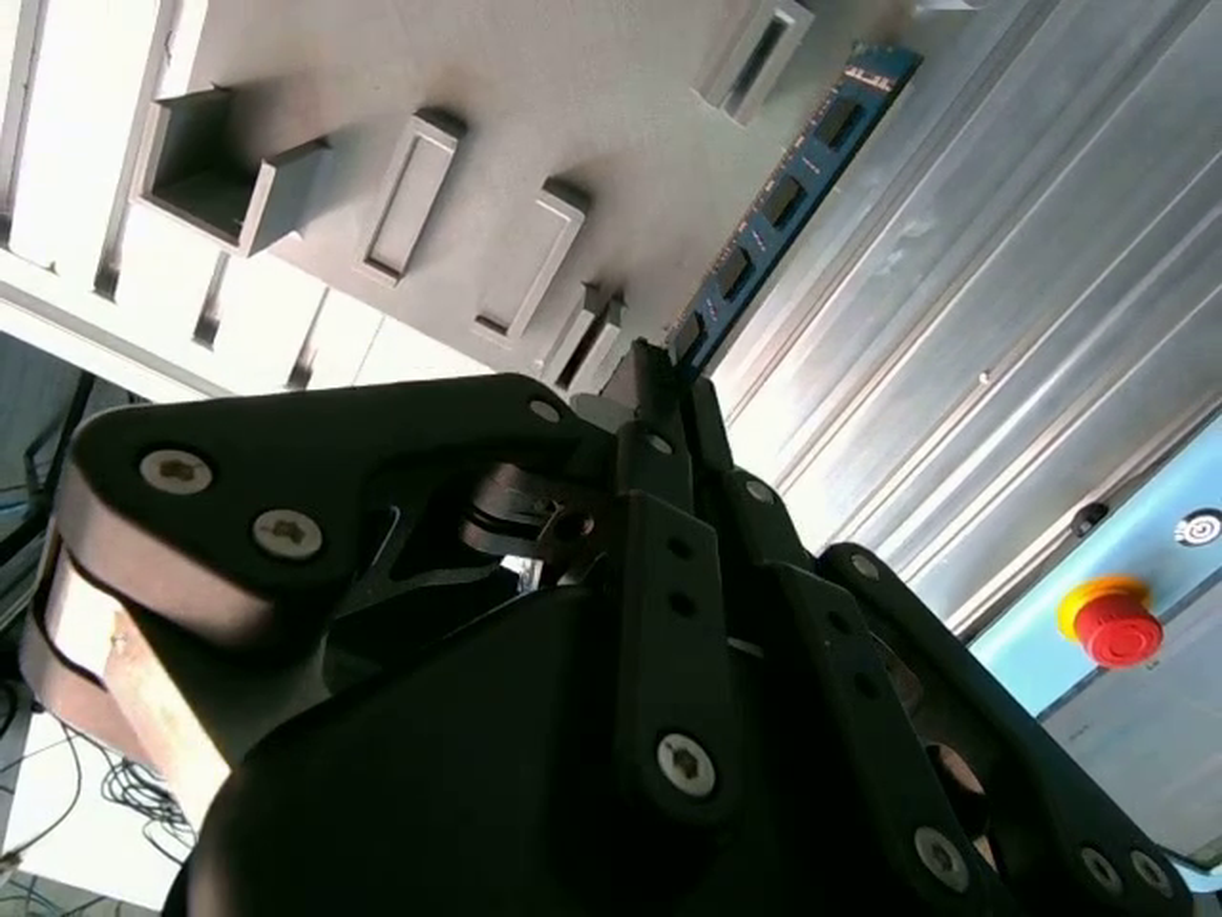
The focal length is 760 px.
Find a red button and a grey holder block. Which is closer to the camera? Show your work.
Red button: pixel (1117, 631), depth ≈ 29.4 cm
Grey holder block: pixel (193, 176), depth ≈ 24.9 cm
Comparison: 24.9 < 29.4
Closer: grey holder block
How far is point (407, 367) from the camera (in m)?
0.306
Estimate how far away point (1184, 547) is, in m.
0.296
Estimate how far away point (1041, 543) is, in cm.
33.5
